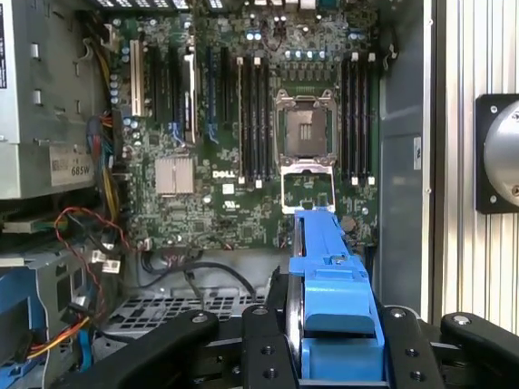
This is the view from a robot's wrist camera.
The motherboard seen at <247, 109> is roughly 31.4 cm across.
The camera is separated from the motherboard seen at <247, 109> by 43.5 cm.
